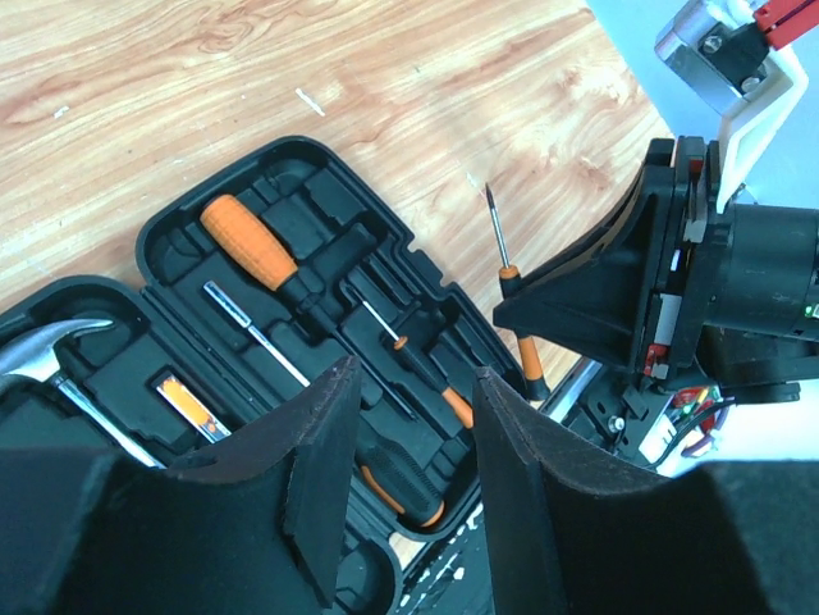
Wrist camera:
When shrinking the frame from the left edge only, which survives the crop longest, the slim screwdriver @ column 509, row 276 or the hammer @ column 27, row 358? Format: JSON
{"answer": "the slim screwdriver"}

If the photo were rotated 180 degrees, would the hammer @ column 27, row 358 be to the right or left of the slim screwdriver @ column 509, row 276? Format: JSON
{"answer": "right"}

